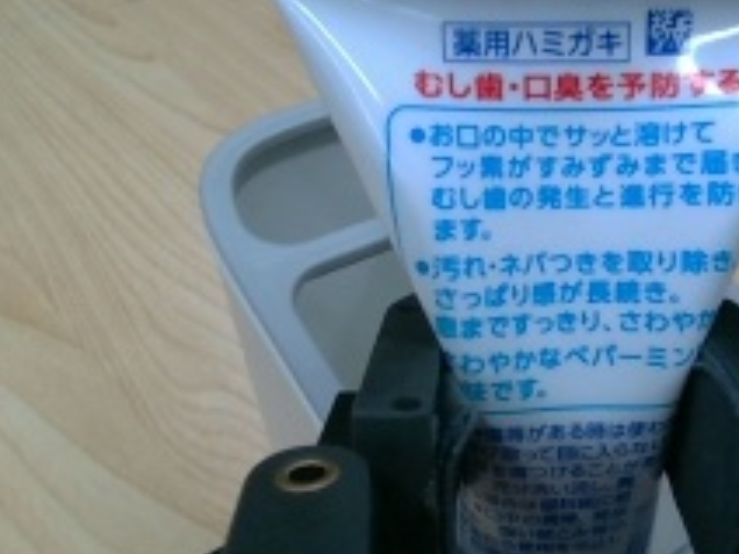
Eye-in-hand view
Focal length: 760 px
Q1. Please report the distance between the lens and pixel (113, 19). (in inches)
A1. Roughly 14.9 inches

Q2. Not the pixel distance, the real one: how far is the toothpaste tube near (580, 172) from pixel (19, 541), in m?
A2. Roughly 0.205 metres

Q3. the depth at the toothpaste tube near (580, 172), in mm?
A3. Roughly 73 millimetres

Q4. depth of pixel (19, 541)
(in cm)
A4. Roughly 22.2 centimetres

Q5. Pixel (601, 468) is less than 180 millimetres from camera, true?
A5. Yes

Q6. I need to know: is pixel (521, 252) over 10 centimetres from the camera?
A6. No

